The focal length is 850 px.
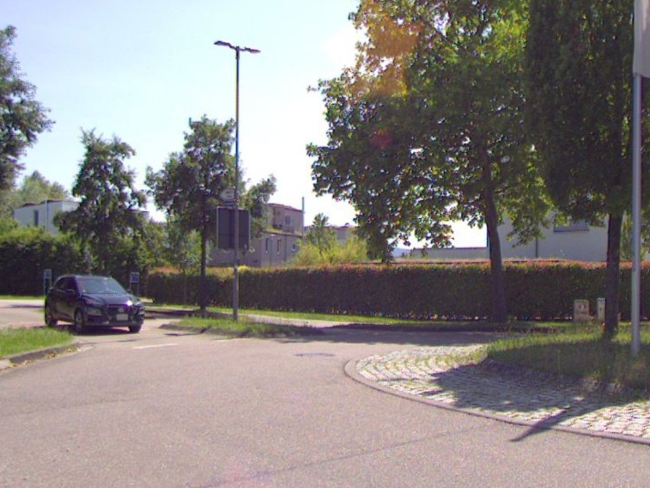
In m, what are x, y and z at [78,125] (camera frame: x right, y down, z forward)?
(-11.89, -5.51, 41.12)

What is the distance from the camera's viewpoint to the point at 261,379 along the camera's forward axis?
10.9 metres

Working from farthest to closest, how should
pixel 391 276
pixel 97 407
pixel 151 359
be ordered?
pixel 391 276
pixel 151 359
pixel 97 407

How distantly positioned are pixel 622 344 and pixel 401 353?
354cm

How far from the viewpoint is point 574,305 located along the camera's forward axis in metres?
36.3

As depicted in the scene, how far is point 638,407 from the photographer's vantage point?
8236mm

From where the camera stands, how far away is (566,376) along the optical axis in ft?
34.2

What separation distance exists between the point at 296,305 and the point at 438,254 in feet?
34.2

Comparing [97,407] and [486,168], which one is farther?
[486,168]

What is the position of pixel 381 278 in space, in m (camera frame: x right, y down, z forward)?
(2.66, 1.59, 39.85)

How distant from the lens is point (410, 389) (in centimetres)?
963

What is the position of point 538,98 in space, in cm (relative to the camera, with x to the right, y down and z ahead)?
(357, -233, 1414)

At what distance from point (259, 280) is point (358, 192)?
58.7 ft

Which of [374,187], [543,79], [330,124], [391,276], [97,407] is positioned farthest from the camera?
[391,276]

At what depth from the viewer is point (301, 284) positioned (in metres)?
43.9

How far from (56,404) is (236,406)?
2.06m

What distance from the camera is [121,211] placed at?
42.8 m

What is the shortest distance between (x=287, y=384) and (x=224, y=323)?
42.6 ft

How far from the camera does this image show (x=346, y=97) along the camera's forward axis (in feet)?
92.6

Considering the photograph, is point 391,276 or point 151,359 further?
point 391,276

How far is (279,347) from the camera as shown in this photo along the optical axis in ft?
50.6

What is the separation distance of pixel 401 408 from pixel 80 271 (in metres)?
53.6

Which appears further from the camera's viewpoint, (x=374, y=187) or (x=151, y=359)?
(x=374, y=187)
